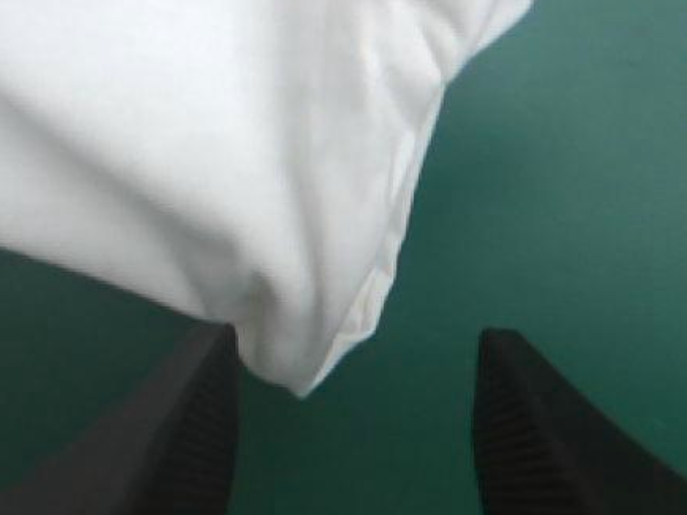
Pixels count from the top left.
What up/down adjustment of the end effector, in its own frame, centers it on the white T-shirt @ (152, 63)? 1.6 in up
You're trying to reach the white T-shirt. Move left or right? left
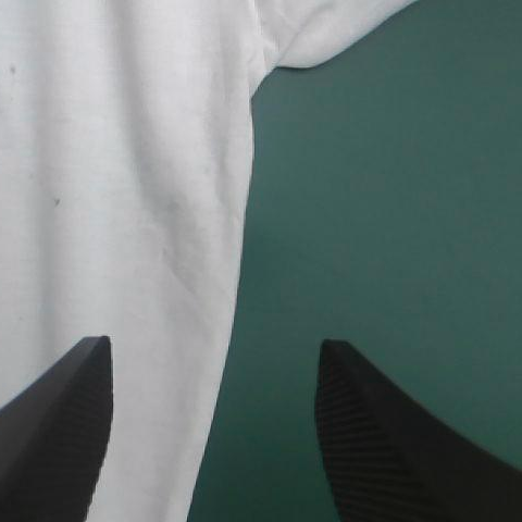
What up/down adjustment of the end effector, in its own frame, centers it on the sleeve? 2.9 in up
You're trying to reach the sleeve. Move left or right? right
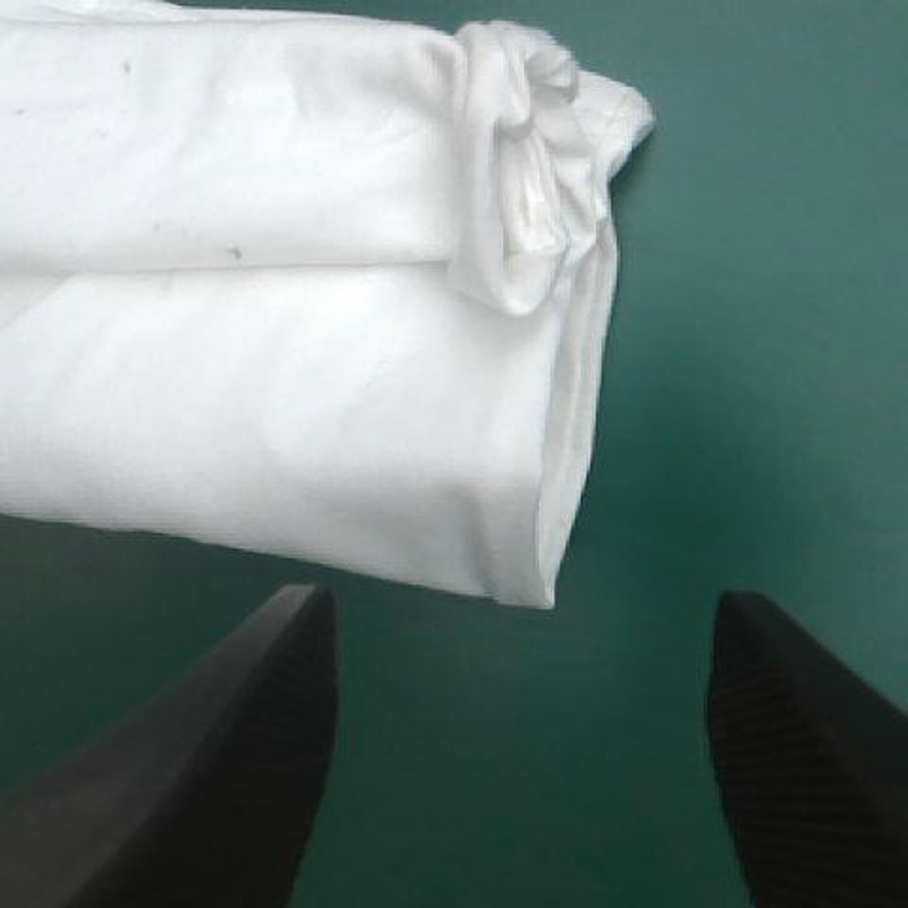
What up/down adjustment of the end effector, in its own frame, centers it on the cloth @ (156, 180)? 1.9 in up
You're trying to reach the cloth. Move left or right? left
